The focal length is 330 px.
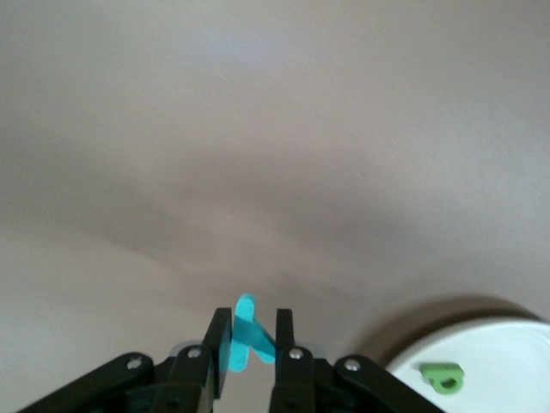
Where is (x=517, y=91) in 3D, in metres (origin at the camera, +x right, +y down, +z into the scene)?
(0.147, -0.071, 0.202)

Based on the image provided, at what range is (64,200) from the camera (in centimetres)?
21.2

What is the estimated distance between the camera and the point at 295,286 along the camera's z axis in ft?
0.784

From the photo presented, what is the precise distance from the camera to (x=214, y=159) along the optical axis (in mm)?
208

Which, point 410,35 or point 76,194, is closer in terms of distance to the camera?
point 410,35

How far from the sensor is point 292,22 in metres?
0.185

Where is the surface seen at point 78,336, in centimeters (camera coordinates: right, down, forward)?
(-14.8, 9.6, 24.5)

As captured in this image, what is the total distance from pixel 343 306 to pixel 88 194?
0.191 metres

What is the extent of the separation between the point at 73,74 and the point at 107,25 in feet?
0.113

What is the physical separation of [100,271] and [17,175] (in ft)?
0.260

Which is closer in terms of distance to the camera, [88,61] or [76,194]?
[88,61]

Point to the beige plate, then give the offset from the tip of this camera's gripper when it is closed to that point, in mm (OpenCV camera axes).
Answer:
(507, 361), offset (194, 62, 98)

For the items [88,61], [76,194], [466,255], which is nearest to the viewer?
[88,61]

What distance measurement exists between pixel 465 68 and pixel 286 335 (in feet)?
0.602

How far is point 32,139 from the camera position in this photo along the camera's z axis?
199 mm

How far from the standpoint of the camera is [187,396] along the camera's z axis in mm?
90

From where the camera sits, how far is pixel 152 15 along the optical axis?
18.1 cm

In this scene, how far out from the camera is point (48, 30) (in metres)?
0.181
